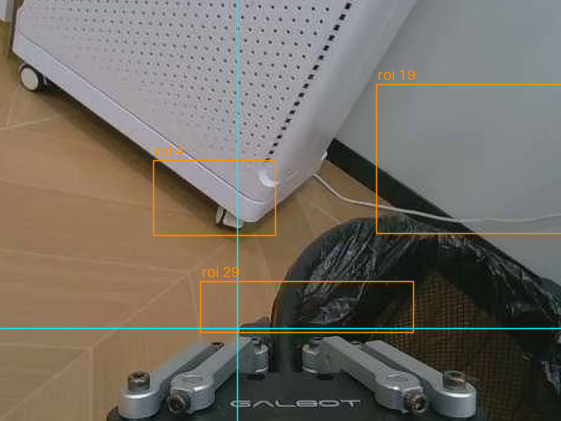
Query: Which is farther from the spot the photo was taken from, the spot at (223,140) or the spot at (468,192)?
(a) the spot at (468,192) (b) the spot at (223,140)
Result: (a)
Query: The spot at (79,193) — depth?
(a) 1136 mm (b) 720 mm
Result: (b)
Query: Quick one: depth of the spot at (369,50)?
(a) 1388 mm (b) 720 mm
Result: (b)
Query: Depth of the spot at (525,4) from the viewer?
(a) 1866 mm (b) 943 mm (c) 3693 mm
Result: (b)
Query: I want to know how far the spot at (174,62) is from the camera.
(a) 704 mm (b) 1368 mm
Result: (a)
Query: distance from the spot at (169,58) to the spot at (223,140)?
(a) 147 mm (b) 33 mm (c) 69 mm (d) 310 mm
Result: (a)
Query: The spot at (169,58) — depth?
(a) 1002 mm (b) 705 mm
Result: (b)
